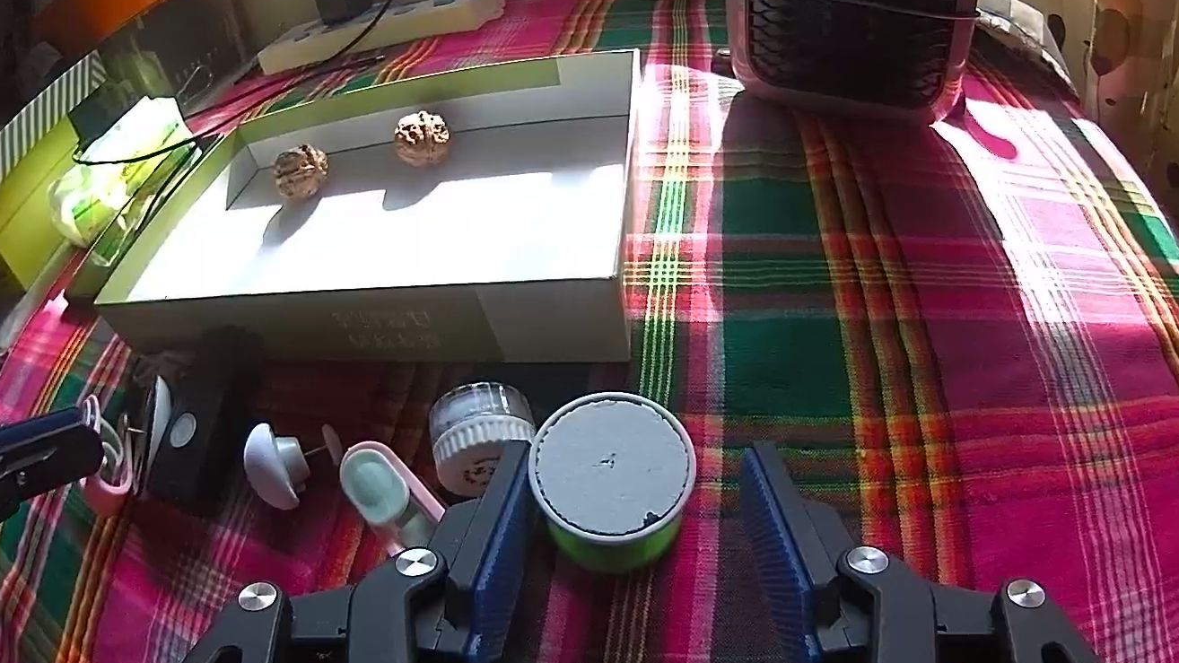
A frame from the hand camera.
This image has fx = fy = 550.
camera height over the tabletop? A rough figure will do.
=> Approximately 132 mm.
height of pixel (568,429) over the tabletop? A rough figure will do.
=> Approximately 34 mm.
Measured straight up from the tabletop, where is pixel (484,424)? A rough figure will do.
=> Approximately 25 mm.
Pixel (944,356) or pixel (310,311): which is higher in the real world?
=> Pixel (310,311).
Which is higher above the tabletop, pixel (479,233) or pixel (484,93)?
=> Pixel (484,93).
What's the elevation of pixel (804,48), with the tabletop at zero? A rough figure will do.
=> Approximately 39 mm.
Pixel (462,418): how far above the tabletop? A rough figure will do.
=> Approximately 25 mm.
